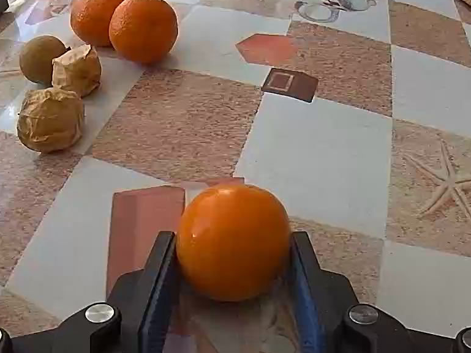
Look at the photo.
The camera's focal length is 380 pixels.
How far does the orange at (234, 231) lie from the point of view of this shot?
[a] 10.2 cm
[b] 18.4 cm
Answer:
[a] 10.2 cm
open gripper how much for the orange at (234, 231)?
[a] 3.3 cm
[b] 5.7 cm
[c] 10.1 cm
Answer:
[a] 3.3 cm
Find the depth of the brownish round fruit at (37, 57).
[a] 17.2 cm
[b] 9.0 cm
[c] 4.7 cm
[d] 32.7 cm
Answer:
[a] 17.2 cm
